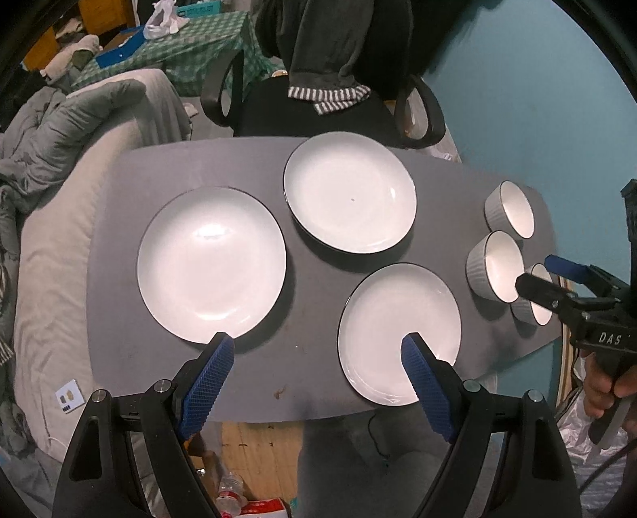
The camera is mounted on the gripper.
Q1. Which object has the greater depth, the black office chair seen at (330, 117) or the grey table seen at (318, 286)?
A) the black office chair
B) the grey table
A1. A)

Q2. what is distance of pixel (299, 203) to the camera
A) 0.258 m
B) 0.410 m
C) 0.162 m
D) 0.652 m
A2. A)

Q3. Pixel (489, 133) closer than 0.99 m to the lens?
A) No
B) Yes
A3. B)

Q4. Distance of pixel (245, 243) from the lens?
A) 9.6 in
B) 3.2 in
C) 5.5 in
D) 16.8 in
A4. A)

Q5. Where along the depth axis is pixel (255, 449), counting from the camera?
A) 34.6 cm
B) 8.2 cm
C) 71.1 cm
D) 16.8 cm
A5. C)

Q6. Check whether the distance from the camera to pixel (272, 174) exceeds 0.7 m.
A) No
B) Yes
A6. A)

